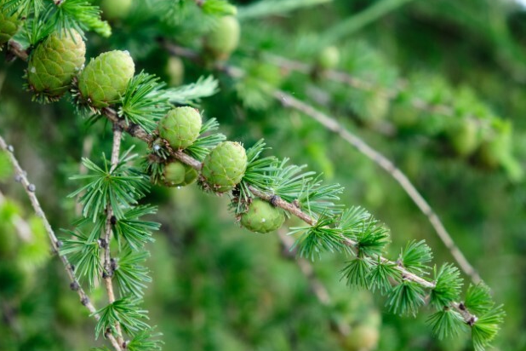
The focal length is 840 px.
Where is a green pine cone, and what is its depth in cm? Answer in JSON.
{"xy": [55, 64], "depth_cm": 30.2}
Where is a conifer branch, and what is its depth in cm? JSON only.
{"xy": [363, 148], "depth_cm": 44.2}
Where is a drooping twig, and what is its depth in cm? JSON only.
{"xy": [264, 195], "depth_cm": 30.1}
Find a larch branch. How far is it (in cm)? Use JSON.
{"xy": [54, 239], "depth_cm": 30.2}
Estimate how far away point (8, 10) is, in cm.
30.4
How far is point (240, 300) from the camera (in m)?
0.59
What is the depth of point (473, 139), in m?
0.53
